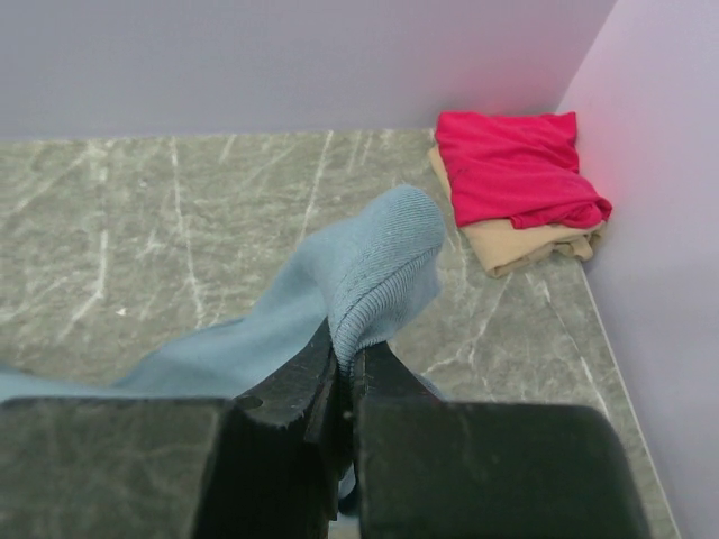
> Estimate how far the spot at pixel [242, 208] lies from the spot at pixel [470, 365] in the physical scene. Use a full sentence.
A string stretched from the spot at pixel [470, 365] to the spot at pixel [242, 208] would measure 37.1 cm.
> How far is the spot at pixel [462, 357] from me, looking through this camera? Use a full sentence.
The depth at the spot at pixel [462, 357] is 53.7 cm.
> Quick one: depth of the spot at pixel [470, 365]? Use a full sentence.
From the viewpoint of this photo, the spot at pixel [470, 365] is 53.3 cm away.
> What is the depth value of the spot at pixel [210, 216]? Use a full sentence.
The z-distance from the camera to the spot at pixel [210, 216] is 60.8 cm.
